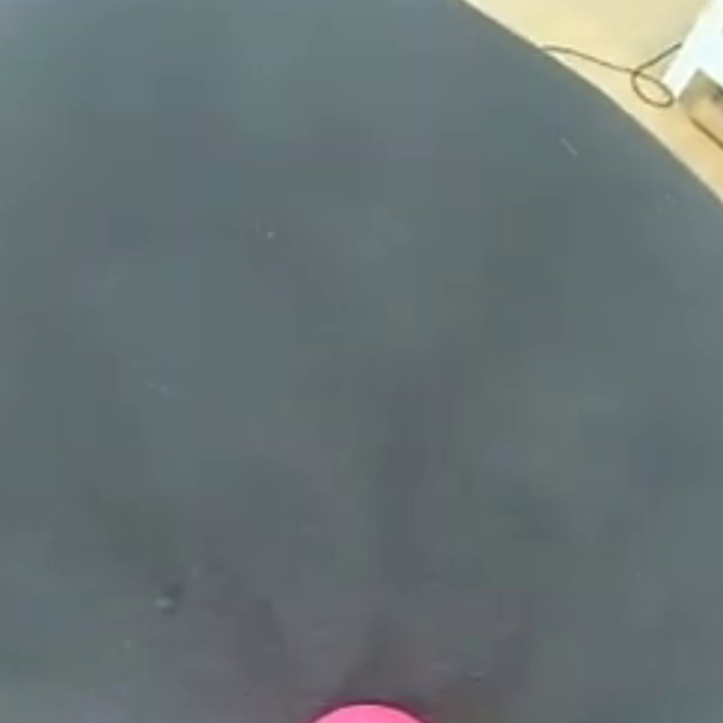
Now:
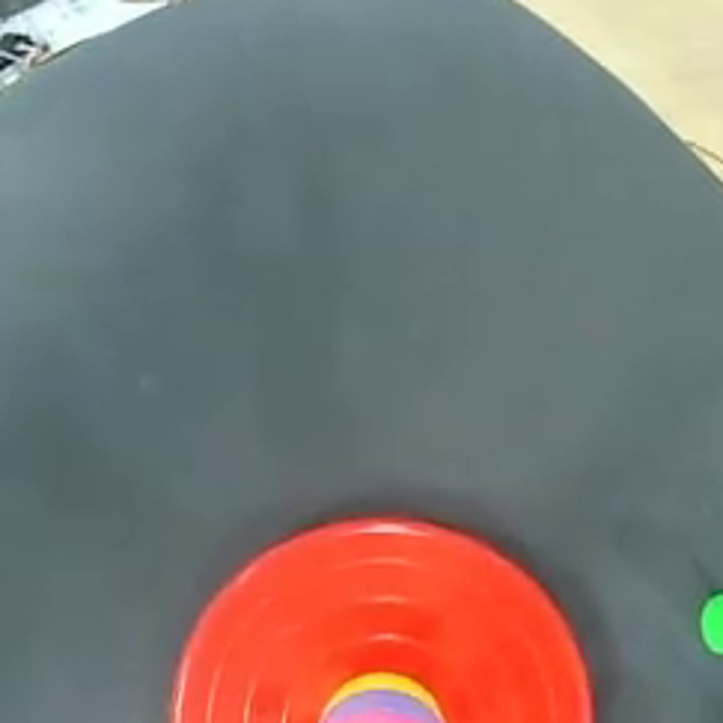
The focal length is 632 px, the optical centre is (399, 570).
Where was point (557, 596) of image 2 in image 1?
out of view
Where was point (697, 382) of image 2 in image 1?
[569, 531]
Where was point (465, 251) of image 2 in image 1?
[71, 383]
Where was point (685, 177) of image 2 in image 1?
[508, 86]
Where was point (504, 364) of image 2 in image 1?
[159, 616]
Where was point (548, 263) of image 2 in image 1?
[226, 353]
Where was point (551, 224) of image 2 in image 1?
[231, 262]
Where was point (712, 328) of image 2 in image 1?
[593, 394]
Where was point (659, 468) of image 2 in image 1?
out of view
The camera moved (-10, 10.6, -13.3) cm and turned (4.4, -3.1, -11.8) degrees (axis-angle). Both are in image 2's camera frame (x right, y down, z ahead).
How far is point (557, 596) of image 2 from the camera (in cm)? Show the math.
Same point in image 1: out of view, so can't triangulate
Depth by eye ≈ 26.5 cm
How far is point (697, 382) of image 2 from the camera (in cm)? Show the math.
Same point in image 1: (569, 531)
Lens distortion: too large to triangulate
Depth by eye ≈ 28.1 cm
